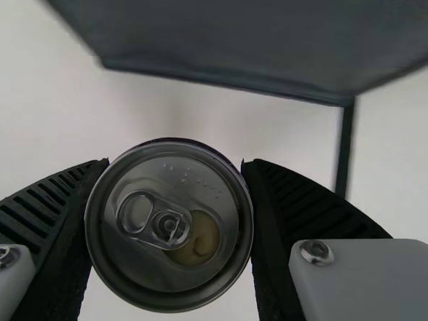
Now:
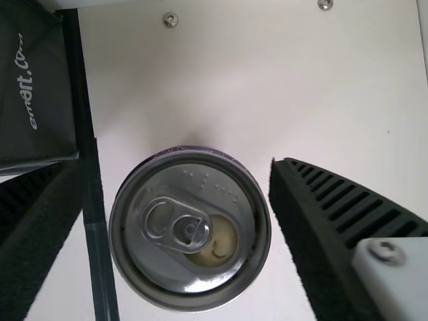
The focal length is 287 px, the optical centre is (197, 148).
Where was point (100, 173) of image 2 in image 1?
[355, 115]
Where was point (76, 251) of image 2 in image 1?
[324, 165]
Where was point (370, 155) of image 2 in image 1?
out of view
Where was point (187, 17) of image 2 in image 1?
out of view
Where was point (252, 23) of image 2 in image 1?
out of view
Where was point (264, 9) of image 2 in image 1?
out of view
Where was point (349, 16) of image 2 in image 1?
out of view
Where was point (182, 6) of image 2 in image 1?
out of view
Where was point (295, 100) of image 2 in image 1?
out of view
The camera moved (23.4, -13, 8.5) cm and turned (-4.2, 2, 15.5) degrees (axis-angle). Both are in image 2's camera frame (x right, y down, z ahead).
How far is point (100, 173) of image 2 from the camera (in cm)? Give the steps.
In image 1: (355, 115)
Lens distortion: small
Without the rotation = (355, 115) rotated by (4.2, -2, -15.5) degrees = (327, 55)
Parallax in x = 327 - 100 = 227 px
Pixels from centre = 327 - 197 = 130 px
Depth = (focal length · move right - pixels from centre · move ahead) / parallax = (287 · 23.4 - 130 · 8.5) / 227 = (6715.8 - 1105) / 227 = 5610.8 / 227 = 24.7 cm
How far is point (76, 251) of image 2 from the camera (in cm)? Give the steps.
In image 1: (324, 165)
Lens distortion: small
Without the rotation = (324, 165) rotated by (4.2, -2, -15.5) degrees = (310, 111)
Parallax in x = 310 - 76 = 234 px
Pixels from centre = 310 - 197 = 113 px
Depth = (focal length · move right - pixels from centre · move ahead) / parallax = (287 · 23.4 - 113 · 8.5) / 234 = (6715.8 - 960.5) / 234 = 5755.3 / 234 = 24.6 cm
